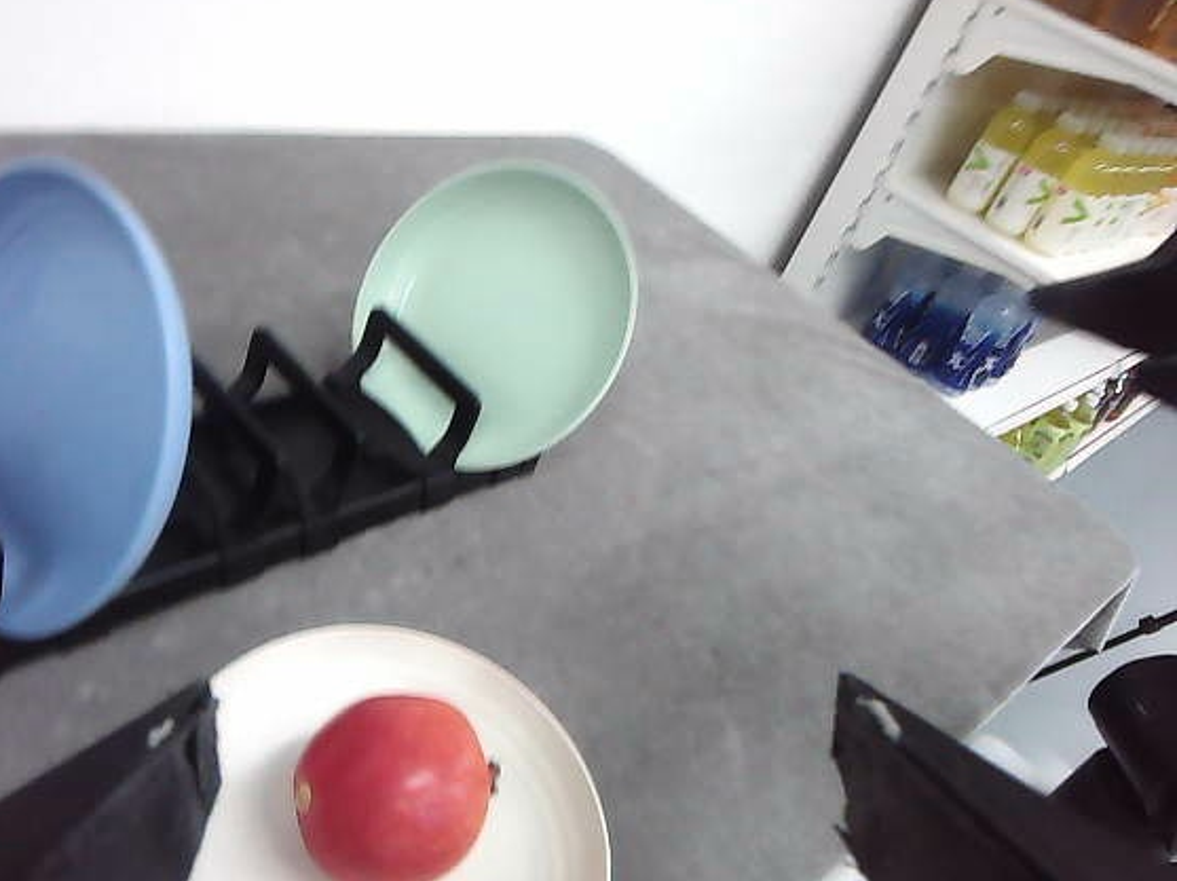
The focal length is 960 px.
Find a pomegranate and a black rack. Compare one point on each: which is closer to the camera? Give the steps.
Pomegranate: at (396, 778), depth ≈ 37.7 cm
Black rack: at (362, 476), depth ≈ 58.1 cm
Compare the depths: 37.7 < 58.1
Closer to the camera: pomegranate
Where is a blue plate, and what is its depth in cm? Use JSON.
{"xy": [47, 349], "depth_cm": 45.3}
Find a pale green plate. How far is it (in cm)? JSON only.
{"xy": [508, 267], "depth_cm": 64.9}
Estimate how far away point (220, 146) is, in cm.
87.7
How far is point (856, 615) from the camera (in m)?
0.671
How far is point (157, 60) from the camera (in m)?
0.820
